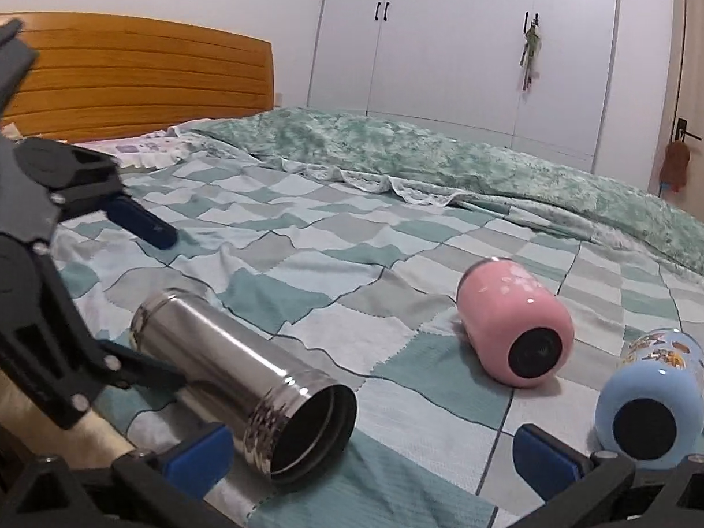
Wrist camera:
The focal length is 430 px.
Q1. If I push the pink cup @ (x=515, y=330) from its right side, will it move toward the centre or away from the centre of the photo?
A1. Toward the centre

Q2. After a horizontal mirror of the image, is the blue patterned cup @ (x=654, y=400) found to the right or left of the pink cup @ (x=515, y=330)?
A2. Left

